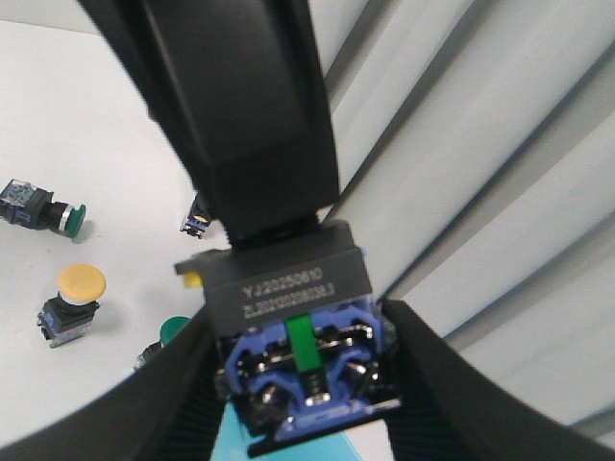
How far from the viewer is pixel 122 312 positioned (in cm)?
48.8

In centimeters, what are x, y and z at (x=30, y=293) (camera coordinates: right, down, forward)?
(-25.7, 7.0, 44.9)

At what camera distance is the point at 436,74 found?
1.639ft

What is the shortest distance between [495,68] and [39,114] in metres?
0.55

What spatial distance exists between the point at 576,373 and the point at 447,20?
1.114 ft

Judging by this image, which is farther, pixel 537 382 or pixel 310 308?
pixel 537 382

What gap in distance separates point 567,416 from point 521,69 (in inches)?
12.70

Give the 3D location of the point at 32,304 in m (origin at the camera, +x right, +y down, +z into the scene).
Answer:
(-0.252, 0.079, 0.442)

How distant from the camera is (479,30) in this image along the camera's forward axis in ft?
1.51

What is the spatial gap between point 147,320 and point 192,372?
17.50 inches

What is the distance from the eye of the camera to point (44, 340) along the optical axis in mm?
428

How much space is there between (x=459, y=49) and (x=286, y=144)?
0.45 metres

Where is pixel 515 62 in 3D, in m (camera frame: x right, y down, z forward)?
(0.178, -0.132, 0.403)

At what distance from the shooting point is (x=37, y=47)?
717mm

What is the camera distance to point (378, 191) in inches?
21.51

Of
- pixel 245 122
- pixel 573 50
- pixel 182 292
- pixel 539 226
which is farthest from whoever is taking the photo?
pixel 182 292

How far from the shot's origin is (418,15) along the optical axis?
0.45m

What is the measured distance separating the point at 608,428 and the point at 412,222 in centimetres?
25.8

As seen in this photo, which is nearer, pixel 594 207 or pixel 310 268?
pixel 310 268

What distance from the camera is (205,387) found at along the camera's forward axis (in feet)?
0.30

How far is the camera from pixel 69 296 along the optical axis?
386mm

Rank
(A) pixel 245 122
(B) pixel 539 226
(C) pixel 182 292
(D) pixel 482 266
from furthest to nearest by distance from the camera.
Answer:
(C) pixel 182 292 > (D) pixel 482 266 > (B) pixel 539 226 > (A) pixel 245 122
